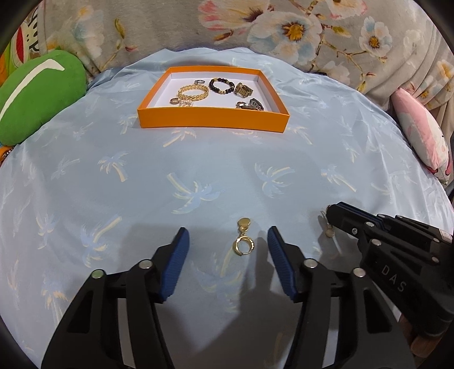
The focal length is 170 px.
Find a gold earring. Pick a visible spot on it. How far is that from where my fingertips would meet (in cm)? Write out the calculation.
Where the fingertips would meet: pixel (226, 229), depth ≈ 13.1 cm
Gold earring: pixel (243, 241), depth ≈ 12.8 cm
Ahead = object depth − fingertip depth = 12.8 − 13.1 = -0.3 cm
Right of the fingertips ≈ 1.3 cm
Down from the fingertips ≈ 0.8 cm
Total distance = √(ahead² + right² + down²) = √((-0.3)² + 1.3² + 0.8²) = 1.6 cm
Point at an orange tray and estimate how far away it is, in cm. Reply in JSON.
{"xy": [213, 123], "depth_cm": 22.0}
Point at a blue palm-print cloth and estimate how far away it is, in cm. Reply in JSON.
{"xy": [141, 184], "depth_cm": 15.3}
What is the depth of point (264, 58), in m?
0.357
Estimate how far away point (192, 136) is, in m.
0.208
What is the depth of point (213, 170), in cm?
17.4
